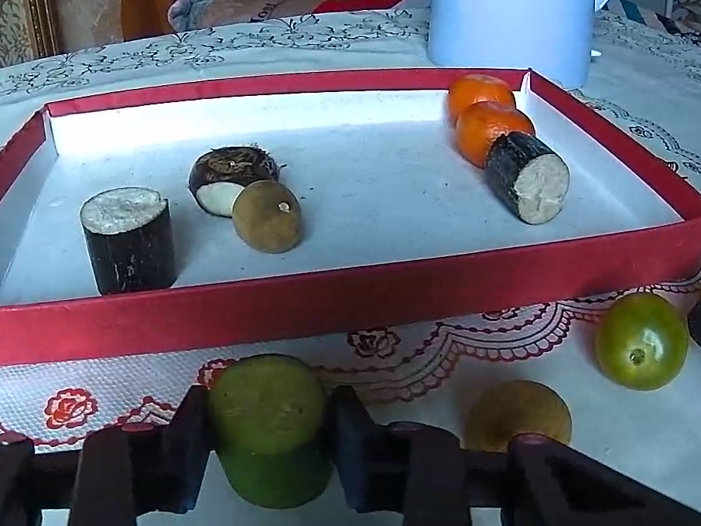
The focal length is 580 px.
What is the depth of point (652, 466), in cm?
14.3
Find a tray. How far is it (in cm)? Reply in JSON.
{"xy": [407, 230], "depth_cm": 25.2}
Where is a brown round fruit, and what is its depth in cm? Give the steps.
Location: (265, 209)
Endpoints: (265, 180), (268, 252)
Apparent size = √((268 - 265)² + (252 - 180)²) = 72 px
True size ≈ 3.0 cm
Distance from the camera = focal length · true size / apparent size = 580 · 3.0 / 72 = 24.2 cm
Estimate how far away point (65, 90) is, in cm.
45.3
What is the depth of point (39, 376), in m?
0.191
